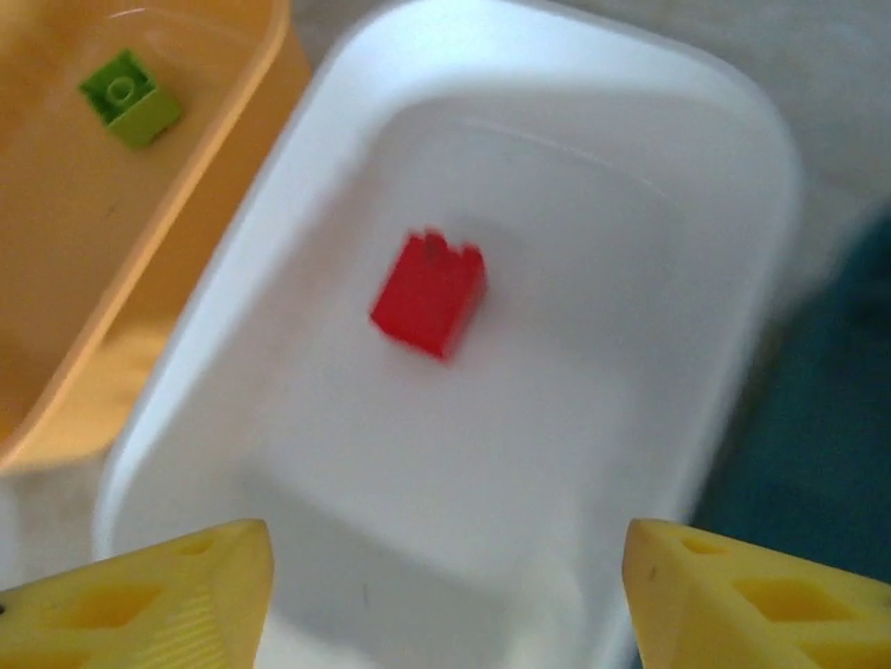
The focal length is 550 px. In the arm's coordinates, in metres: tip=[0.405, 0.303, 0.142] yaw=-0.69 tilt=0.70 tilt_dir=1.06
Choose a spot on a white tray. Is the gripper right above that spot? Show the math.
White tray: pixel (447, 508)
Where the gripper would land: (492, 505)
Offset right in the image ≈ -0.019 m
Offset up in the image ≈ -0.001 m
Image right, in the arm's axes = (cos(yaw), sin(yaw)) = (cos(-0.69), sin(-0.69)) = (0.771, -0.637)
Image up, in the arm's axes = (-sin(yaw), cos(yaw)) = (0.637, 0.771)
Move = offset right × image right + offset up × image up = -0.019 × (0.771, -0.637) + (-0.001) × (0.637, 0.771) = (-0.015, 0.011) m
Target = tip + move = (0.405, 0.303) + (-0.015, 0.011) = (0.390, 0.314) m
Length of the move = √((-0.015)² + 0.011²) = 0.019 m
Lined up (within 0.02 m)? 0.019 < 0.02, so yes
